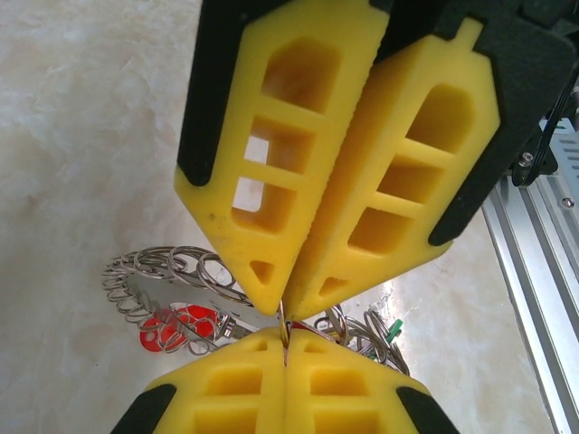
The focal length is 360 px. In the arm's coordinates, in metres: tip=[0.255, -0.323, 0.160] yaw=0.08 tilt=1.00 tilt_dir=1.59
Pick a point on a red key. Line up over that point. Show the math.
Red key: pixel (179, 327)
Where the gripper would land: (286, 349)
Error right in the picture ≈ -0.053 m
Error up in the picture ≈ 0.036 m
Picture right, in the arm's axes = (cos(yaw), sin(yaw)) = (cos(0.08), sin(0.08)) = (0.997, 0.080)
Picture up, in the arm's axes = (-sin(yaw), cos(yaw)) = (-0.080, 0.997)
Move = error right · picture right + error up · picture up = -0.053 · (0.997, 0.080) + 0.036 · (-0.080, 0.997) = (-0.056, 0.032) m
New position = tip + move = (0.255, -0.323) + (-0.056, 0.032) = (0.199, -0.291) m
Length of the move = √((-0.056)² + 0.032²) = 0.064 m
Already lined up (within 0.02 m)? 0.064 ≥ 0.02, so no
